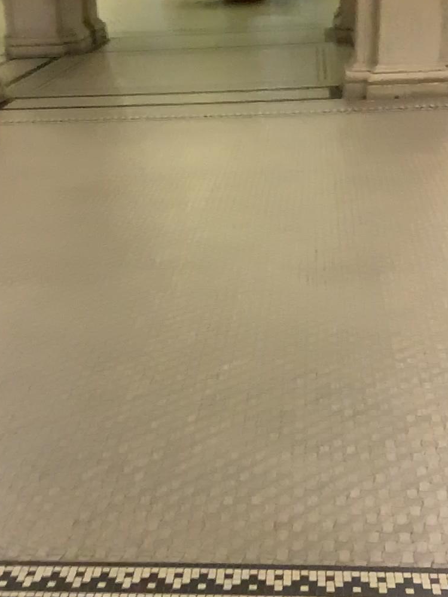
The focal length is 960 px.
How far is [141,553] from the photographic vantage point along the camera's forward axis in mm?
2442

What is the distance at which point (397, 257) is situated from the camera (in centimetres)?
442

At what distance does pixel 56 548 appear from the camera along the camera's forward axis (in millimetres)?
2480

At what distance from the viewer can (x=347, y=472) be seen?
109 inches

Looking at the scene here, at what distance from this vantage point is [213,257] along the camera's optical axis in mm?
4542

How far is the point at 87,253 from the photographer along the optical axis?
4.70 meters

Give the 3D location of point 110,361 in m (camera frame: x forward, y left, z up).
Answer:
(3.57, 0.43, -0.24)

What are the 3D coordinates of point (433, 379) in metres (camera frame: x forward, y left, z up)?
(3.30, -0.72, -0.28)

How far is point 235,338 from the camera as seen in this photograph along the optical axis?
12.1ft

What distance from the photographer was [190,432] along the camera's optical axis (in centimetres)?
303

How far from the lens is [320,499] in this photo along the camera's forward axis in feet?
8.66
